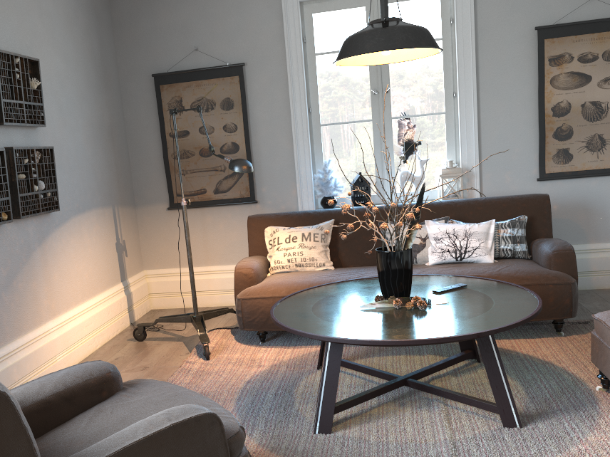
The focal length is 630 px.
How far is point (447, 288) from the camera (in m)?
3.313
